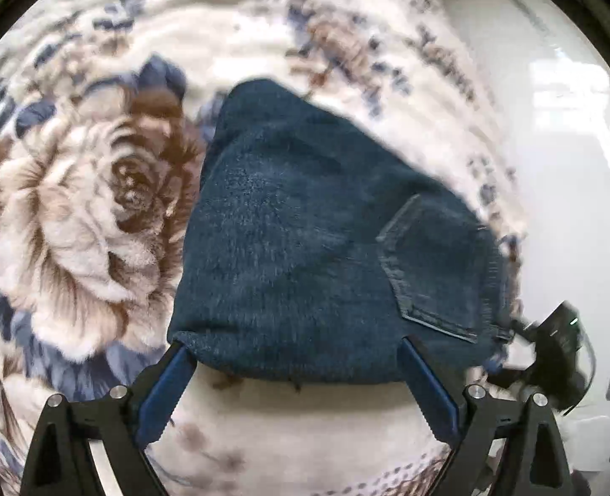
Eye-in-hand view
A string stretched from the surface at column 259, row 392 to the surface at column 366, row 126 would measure 23.4 cm.
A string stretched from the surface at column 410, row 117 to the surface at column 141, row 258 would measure 29.2 cm.
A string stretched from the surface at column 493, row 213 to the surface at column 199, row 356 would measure 43.0 cm.
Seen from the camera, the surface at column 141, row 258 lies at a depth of 13.2 cm.
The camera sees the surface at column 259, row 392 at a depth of 14.8 cm.
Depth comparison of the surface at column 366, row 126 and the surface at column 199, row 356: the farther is the surface at column 366, row 126.
